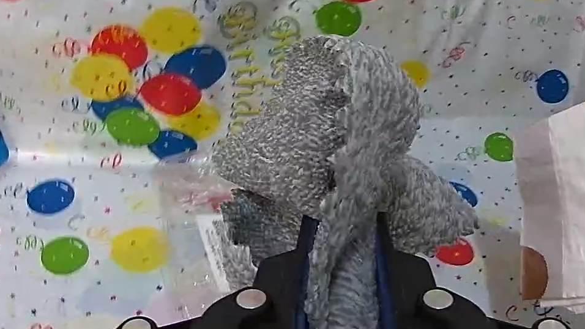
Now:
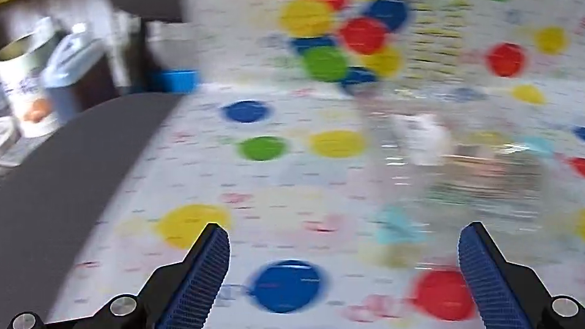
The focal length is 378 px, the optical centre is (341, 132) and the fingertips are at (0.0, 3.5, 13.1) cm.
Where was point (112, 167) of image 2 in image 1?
out of view
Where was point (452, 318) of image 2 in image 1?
out of view
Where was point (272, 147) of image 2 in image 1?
[74, 255]
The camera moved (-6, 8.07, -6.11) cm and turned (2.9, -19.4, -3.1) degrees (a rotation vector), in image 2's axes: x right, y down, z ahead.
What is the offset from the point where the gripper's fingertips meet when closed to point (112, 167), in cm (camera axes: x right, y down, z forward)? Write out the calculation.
Same point in image 1: out of view, so can't triangulate
Depth ≈ 29.2 cm
Right of the camera ≈ -20.5 cm
Down from the camera ≈ 3.1 cm
Offset = (right, down, depth) - fingertips = (-20.5, 3.1, 29.2) - (0.0, 3.5, 13.1) = (-20.5, -0.4, 16.1) cm
Between the fingers? no
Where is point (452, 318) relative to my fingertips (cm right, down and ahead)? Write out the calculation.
Same point in image 1: out of view, so can't triangulate
Depth ≈ 18.5 cm
Right of the camera ≈ 6.1 cm
Down from the camera ≈ 10.3 cm
Offset = (right, down, depth) - fingertips = (6.1, 10.3, 18.5) - (0.0, 3.5, 13.1) = (6.1, 6.8, 5.4) cm
Between the fingers? no
